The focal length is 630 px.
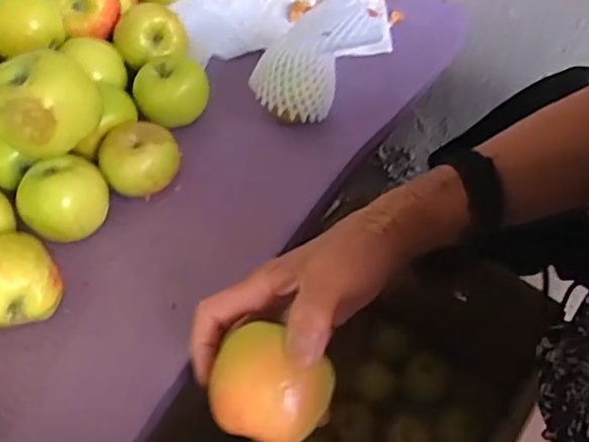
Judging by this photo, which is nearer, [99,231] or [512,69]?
[99,231]

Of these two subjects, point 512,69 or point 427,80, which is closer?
point 427,80

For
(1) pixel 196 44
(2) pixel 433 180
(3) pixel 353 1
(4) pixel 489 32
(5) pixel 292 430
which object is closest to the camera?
(5) pixel 292 430

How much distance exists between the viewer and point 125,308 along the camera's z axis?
45.6 cm

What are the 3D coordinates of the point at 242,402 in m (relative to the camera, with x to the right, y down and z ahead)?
(-0.027, 0.095, 0.328)

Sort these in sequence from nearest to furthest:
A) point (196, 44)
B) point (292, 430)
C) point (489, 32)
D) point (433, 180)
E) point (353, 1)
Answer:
1. point (292, 430)
2. point (433, 180)
3. point (353, 1)
4. point (196, 44)
5. point (489, 32)

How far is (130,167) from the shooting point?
0.482 meters

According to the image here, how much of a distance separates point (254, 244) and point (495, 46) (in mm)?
383

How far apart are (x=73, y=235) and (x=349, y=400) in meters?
0.445

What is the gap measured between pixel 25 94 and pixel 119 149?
0.249ft

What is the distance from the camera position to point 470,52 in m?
0.703

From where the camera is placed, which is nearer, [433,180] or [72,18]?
[433,180]

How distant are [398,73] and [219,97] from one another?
0.571ft

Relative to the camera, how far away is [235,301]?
14.33 inches

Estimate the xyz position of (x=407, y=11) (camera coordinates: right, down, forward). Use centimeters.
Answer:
(11.8, -21.9, 65.2)

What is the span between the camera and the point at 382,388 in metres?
0.789

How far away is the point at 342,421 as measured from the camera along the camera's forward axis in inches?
30.57

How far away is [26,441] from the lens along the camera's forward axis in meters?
0.405

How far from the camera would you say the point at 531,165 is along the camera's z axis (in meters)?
0.387

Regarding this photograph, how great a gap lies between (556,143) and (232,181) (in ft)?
0.821

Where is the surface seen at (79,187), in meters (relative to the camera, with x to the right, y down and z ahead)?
(-0.158, -0.025, 0.464)

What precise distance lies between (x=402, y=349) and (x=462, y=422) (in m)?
0.114

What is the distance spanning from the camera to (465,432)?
0.768 metres
